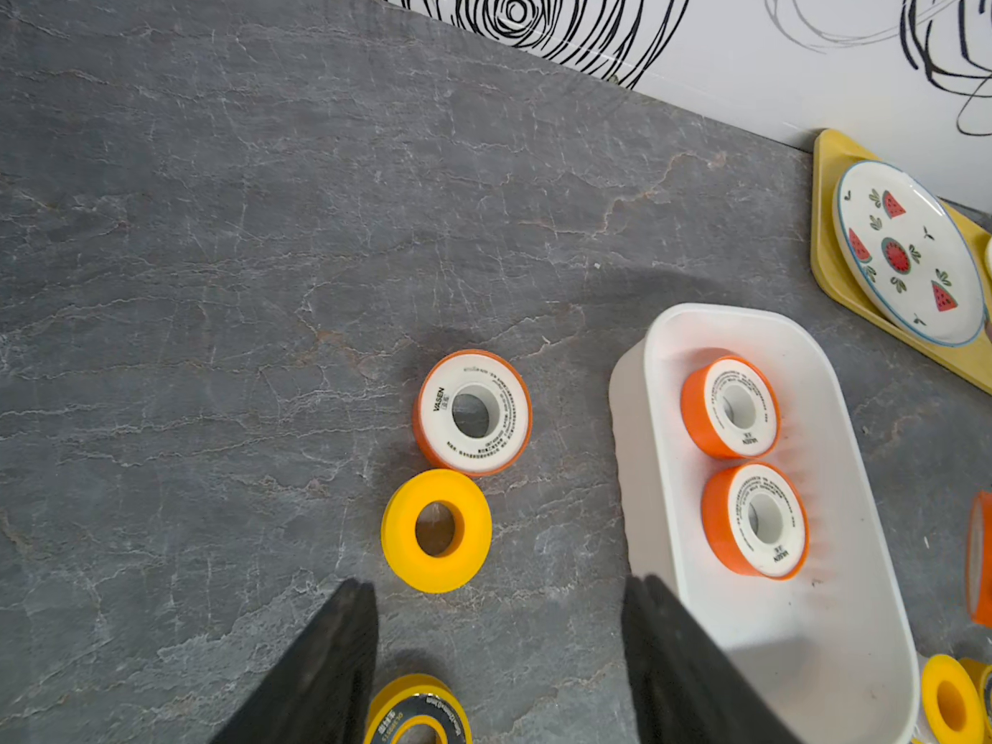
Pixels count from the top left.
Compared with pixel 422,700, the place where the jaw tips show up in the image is higher.
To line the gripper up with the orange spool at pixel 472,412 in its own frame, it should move 1.7 cm to the left and 10.0 cm down.
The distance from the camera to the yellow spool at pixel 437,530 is 27.9 cm.
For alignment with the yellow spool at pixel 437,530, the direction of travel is left.
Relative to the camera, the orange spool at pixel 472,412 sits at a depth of 31.1 cm.
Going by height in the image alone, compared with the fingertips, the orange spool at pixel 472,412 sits higher.
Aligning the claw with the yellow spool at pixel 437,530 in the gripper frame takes 3.5 cm to the left and 13.8 cm down.
